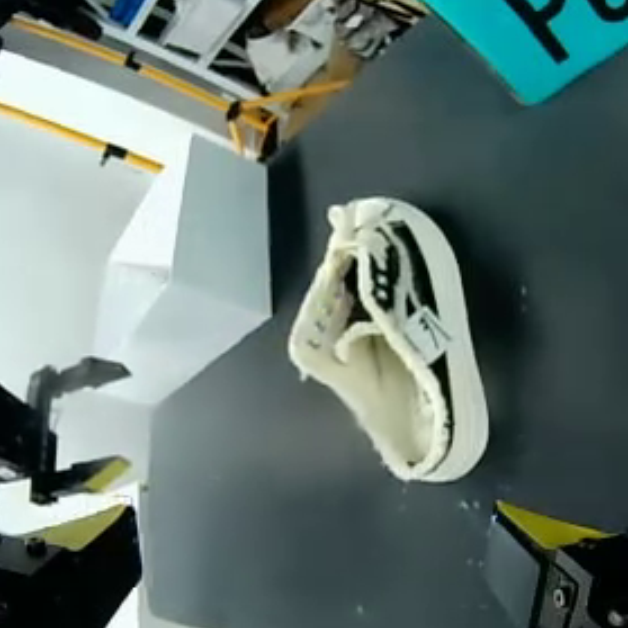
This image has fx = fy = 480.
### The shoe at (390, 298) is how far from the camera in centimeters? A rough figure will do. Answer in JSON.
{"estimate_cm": 33}

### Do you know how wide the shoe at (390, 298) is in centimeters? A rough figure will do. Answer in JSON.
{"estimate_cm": 14}

